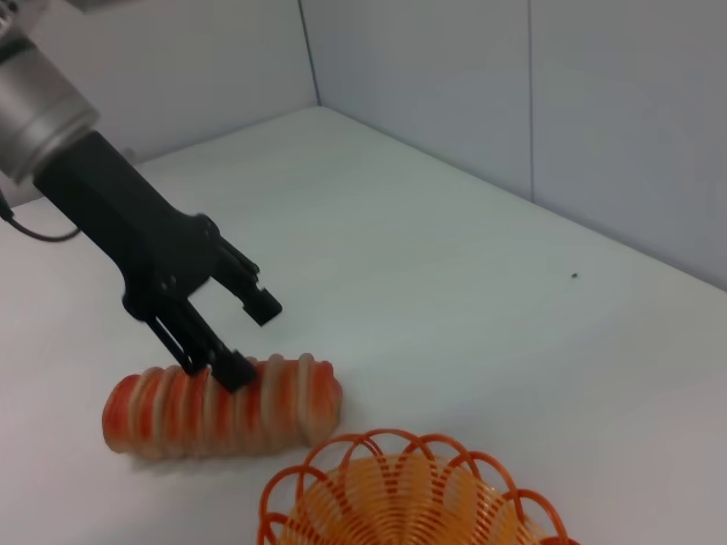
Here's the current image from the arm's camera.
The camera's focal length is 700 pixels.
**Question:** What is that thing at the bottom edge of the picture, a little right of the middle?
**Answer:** An orange woven basket

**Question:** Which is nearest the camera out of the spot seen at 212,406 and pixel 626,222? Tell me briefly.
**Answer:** The spot seen at 212,406.

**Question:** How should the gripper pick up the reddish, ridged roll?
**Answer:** Grip gently across its narrow width

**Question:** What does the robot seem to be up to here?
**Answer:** It seems to be reaching for an item on the table, perhaps to move it.

